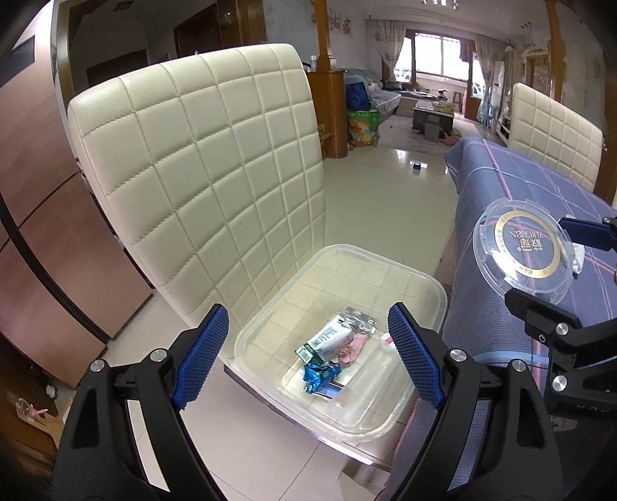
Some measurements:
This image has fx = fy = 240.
- Now find how far the surface at 291,201 is from the surface at 356,47. Measure in mm. No need to be exact.
- 5139 mm
- Estimate the camera's range to the surface at 439,127. Measure in mm. No need to be exact.
- 2465 mm
- In this photo, does the surface at 180,152 lie less than 500 mm from the point the shot was taken from? Return a boolean.
- True
